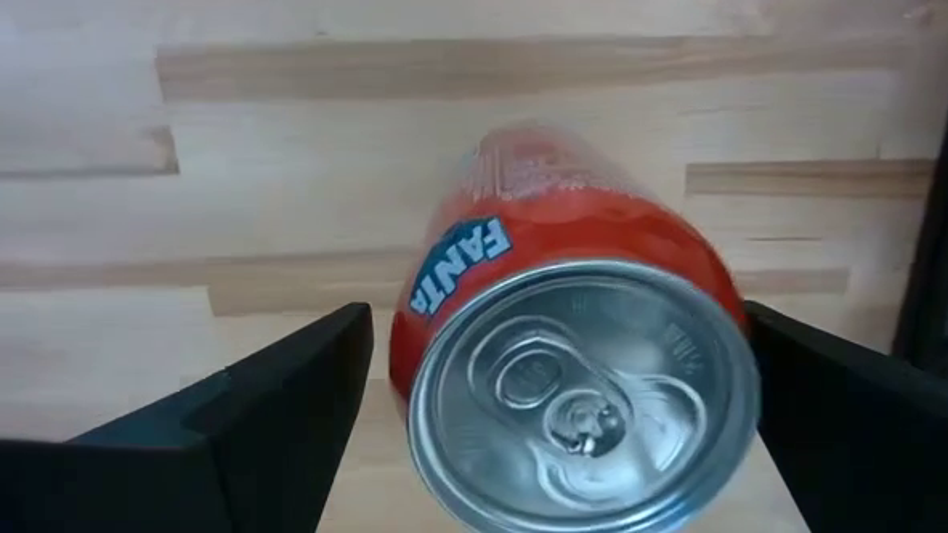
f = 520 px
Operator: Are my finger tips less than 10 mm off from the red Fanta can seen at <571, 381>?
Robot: no
